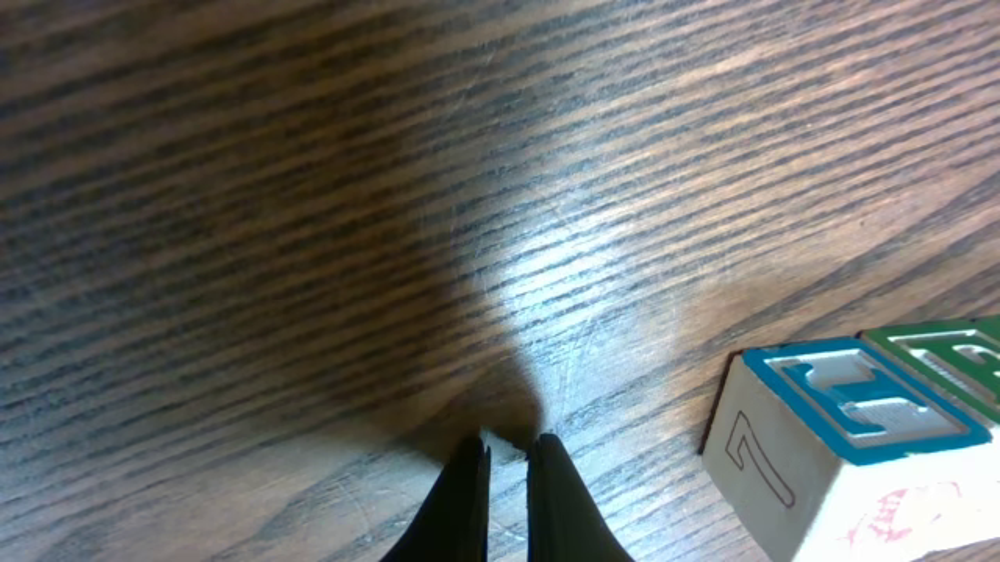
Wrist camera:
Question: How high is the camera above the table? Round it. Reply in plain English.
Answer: The camera is at 3 inches.

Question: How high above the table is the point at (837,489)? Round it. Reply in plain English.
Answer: It's 1 inch up.

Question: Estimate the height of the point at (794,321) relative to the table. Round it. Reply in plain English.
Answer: It's 0 inches up.

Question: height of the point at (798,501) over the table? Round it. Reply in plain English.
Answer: Its height is 1 inch.

